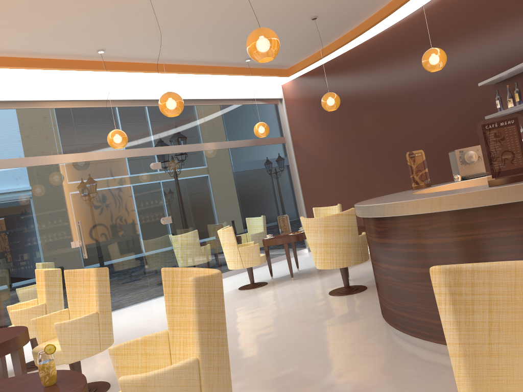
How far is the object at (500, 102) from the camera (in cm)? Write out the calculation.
Edge pixels: (496, 90), (501, 111)
Actual size ≈ 27.2 cm
Apparent size = √((501 − 496)² + (111 − 90)²) = 22 px
Focal length ≈ 450 px
Depth = focal length × actual size ÷ apparent size = 450 × 27.2 ÷ 22 = 556.4 cm
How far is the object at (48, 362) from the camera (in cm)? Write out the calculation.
Edge pixels: (46, 345), (47, 386)
Actual size ≈ 17.9 cm
Apparent size = √((47 − 46)² + (386 − 345)²) = 41 px
Depth = focal length × actual size ÷ apparent size = 450 × 17.9 ÷ 41 = 196.5 cm
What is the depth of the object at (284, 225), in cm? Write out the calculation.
Edge pixels: (282, 215), (286, 233)
Actual size ≈ 30.7 cm
Apparent size = √((286 − 282)² + (233 − 215)²) = 18 px
Depth = focal length × actual size ÷ apparent size = 450 × 30.7 ÷ 18 = 767.5 cm
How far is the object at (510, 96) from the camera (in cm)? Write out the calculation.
Edge pixels: (507, 85), (512, 107)
Actual size ≈ 28.4 cm
Apparent size = √((512 − 507)² + (107 − 85)²) = 23 px
Depth = focal length × actual size ÷ apparent size = 450 × 28.4 ÷ 23 = 555.7 cm
